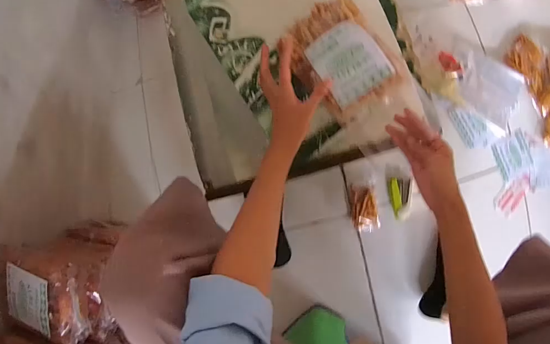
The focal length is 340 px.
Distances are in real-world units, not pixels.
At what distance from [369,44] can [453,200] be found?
0.245 m

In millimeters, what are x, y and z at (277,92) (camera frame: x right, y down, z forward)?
(3, -109, 459)

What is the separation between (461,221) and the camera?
1.207ft

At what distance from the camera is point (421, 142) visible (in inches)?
16.98

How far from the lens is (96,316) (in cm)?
45.1

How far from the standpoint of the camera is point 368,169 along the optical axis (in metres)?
0.666

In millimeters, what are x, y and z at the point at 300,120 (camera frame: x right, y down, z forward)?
(32, -67, 438)

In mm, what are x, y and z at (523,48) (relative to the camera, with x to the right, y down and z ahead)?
(580, -274, 599)

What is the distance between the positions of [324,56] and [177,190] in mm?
280

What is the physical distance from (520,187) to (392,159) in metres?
0.326

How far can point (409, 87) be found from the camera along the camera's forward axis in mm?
480

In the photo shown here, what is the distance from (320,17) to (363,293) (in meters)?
0.537

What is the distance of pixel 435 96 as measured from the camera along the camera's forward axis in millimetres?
654

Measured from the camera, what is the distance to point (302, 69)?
48.8 cm

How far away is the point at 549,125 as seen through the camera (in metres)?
0.599

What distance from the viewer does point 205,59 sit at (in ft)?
1.759
